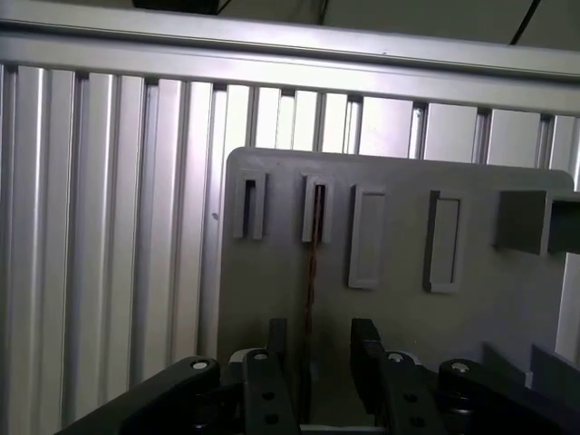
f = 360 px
[INFO] camera depth of pixel (66, 86): 20.5 cm
[INFO] the grey holder tray near (399, 317) distance to camera: 21.2 cm
[INFO] farther from viewpoint pixel (133, 364) vs pixel (455, 364): pixel (133, 364)
[INFO] pixel (14, 29) camera distance: 20.3 cm
[INFO] camera depth of pixel (10, 120): 20.6 cm
